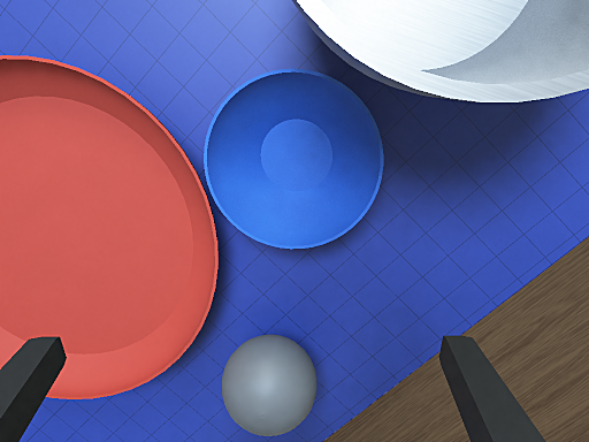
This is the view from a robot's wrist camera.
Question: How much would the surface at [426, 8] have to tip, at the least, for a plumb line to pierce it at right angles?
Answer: 0 degrees

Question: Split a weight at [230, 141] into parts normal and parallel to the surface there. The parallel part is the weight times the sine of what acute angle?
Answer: 52 degrees

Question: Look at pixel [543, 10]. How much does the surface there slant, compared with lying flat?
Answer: 82 degrees

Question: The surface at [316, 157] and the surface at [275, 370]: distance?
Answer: 12 centimeters

